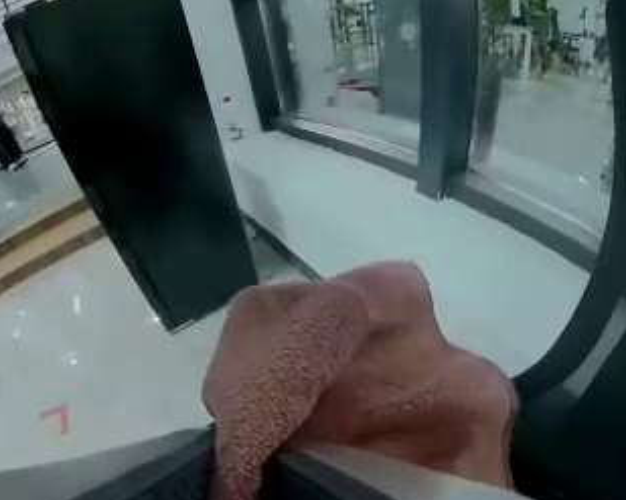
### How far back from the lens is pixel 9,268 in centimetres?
About 137 cm

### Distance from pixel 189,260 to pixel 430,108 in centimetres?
About 79 cm

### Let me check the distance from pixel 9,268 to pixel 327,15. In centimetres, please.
About 224 cm

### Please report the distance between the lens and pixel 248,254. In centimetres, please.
About 105 cm

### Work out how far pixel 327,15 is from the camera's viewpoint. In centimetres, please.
About 97 cm

